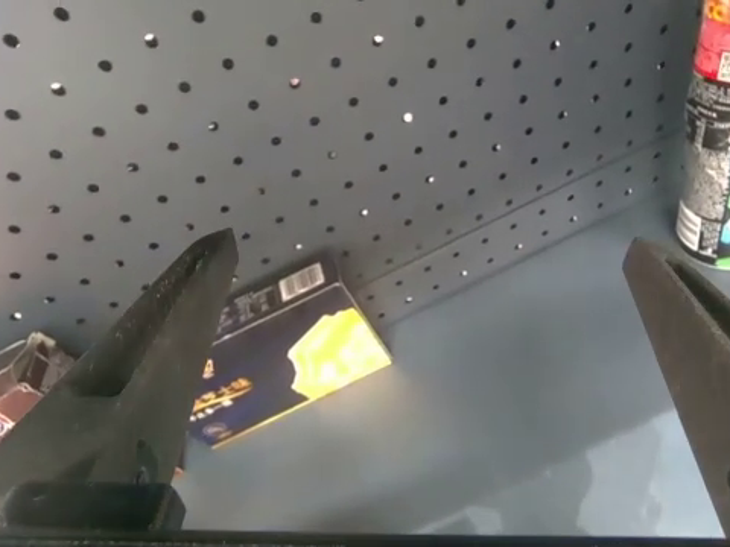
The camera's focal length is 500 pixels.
In camera coordinates, the surface at [212, 25] has a depth of 256 millimeters.
The surface at [58, 357] lies at roughly 348 millimeters from the camera.
The camera is separated from the surface at [723, 239] by 326 millimeters.
The actual distance between the surface at [723, 239] and the surface at [58, 357] is close to 462 millimeters.
In camera coordinates, the surface at [119, 231] has a depth of 316 millimeters.
The depth at the surface at [446, 207] is 357 millimeters.
